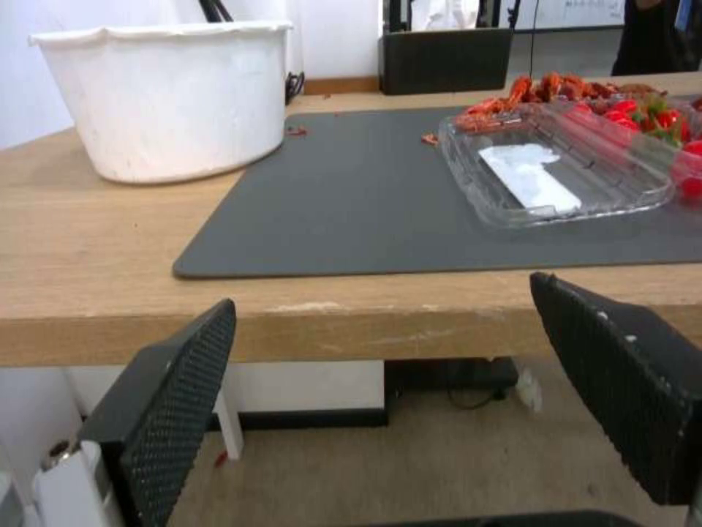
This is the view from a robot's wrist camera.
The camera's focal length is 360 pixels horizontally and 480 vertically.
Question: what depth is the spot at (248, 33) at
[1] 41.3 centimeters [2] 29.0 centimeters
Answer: 2

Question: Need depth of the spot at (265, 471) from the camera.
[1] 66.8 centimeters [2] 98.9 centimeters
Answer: 2

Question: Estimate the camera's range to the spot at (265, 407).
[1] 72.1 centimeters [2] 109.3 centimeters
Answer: 2

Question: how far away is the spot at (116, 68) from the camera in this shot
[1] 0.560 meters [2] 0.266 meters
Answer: 2

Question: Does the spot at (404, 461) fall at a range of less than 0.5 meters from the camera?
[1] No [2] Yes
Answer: 1

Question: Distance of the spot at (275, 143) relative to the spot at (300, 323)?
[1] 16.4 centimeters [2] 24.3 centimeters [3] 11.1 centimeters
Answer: 2

